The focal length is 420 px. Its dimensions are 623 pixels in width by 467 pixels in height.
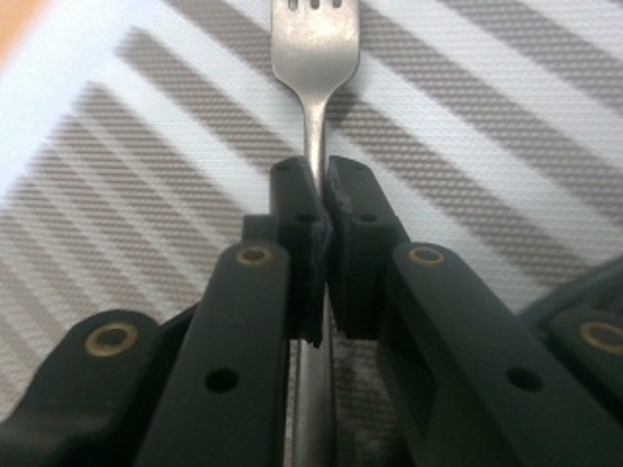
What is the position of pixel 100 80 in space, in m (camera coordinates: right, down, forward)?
(-0.074, -0.053, 0.143)

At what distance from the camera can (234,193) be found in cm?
12.8

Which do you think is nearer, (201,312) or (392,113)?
(201,312)

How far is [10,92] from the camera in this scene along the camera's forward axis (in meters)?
0.151

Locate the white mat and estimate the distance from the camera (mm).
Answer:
(507, 125), 115 mm

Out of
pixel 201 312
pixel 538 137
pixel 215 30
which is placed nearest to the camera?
pixel 201 312

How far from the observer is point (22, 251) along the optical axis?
14.2cm

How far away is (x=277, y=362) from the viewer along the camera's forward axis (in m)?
0.057

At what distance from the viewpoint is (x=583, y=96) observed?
112 millimetres

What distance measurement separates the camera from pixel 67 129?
0.143m

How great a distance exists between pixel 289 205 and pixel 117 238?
0.242 ft

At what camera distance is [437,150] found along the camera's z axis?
11.8cm

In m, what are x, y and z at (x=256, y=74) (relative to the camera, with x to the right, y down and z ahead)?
(-0.017, -0.049, 0.130)

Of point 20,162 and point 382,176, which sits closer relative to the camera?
point 382,176

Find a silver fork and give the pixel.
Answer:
(316,59)

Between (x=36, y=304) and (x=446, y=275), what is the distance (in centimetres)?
13.5

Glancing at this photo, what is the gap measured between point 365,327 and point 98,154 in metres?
0.108

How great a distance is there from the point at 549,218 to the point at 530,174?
13mm

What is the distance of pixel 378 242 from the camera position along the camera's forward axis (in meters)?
0.084
